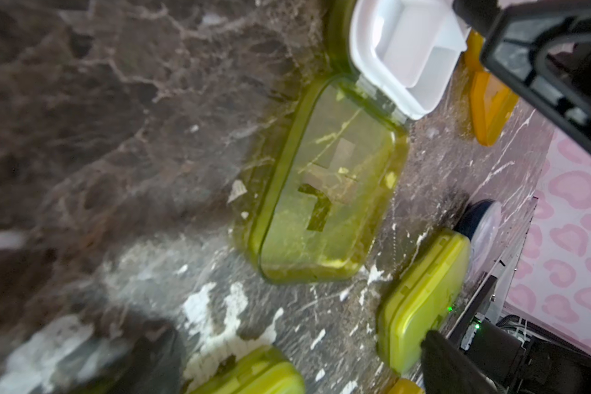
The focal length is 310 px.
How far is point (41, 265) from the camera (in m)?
0.066
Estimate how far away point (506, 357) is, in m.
0.393
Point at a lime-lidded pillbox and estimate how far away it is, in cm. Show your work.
Location: (412, 312)
Opposite edges: (382, 359), (462, 234)
Apparent span = √((462 − 382)² + (359 − 234)²) = 148 px
Physical span ≈ 10.3 cm
Depth = focal length × physical span ÷ apparent span = 310 × 10.3 ÷ 148 = 21.6 cm
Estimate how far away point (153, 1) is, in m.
0.065
